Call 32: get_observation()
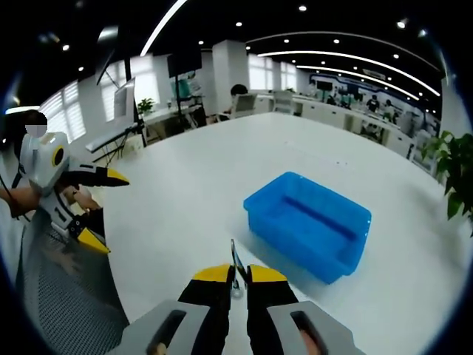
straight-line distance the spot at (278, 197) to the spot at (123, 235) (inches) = 11.7
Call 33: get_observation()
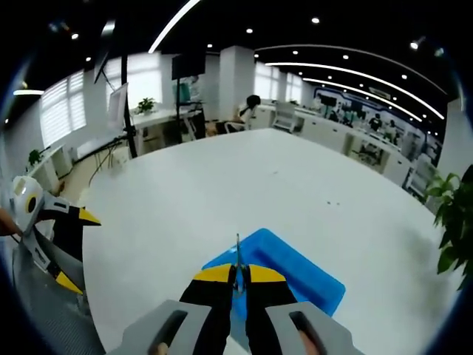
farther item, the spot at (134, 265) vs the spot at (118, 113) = spot at (118, 113)
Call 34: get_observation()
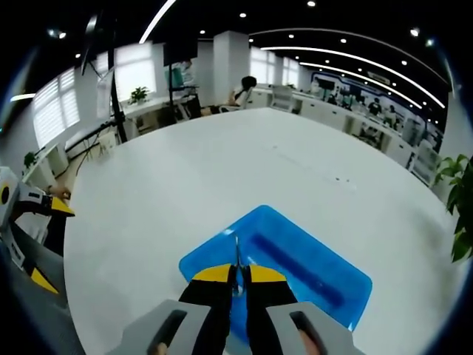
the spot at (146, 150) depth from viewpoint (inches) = 17.0
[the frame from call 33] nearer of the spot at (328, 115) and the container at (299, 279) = container at (299, 279)
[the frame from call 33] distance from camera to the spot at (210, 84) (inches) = 155.4
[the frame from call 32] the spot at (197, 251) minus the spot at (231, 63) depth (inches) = -115.5
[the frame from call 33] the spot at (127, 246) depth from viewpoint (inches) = 9.4
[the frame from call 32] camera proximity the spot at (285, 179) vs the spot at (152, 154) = spot at (285, 179)
